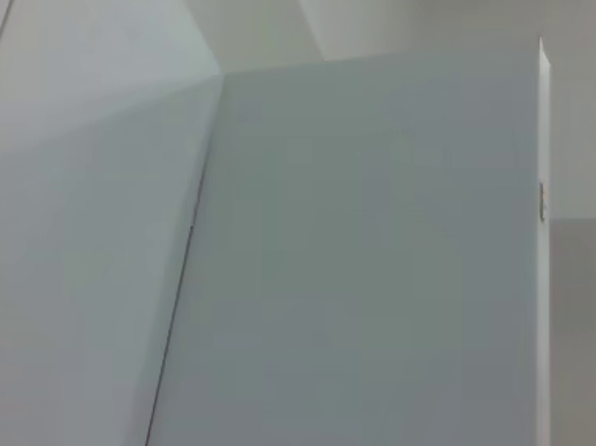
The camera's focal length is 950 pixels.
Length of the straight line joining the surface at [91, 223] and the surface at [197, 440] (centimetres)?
About 25.1 centimetres, straight-line.

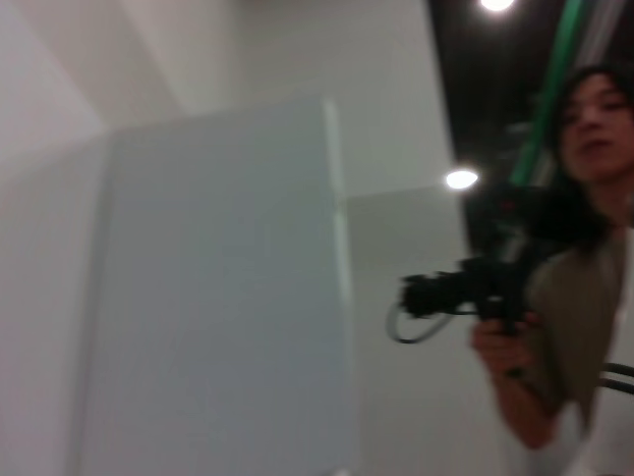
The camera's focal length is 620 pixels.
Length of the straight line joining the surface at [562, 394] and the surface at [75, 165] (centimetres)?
About 86.3 centimetres, straight-line.

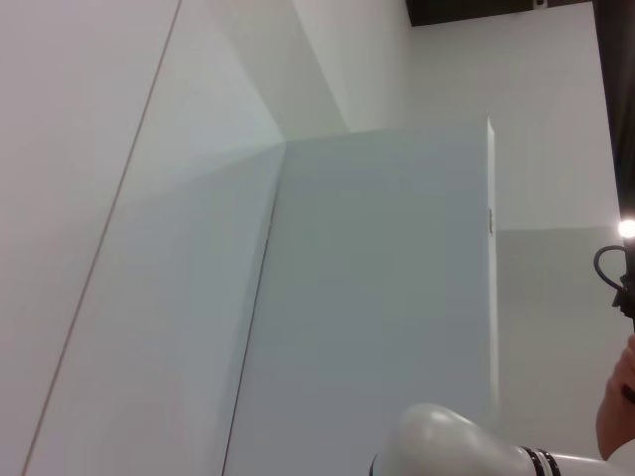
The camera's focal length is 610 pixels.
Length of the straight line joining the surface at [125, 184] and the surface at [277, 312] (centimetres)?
About 38.9 centimetres, straight-line.

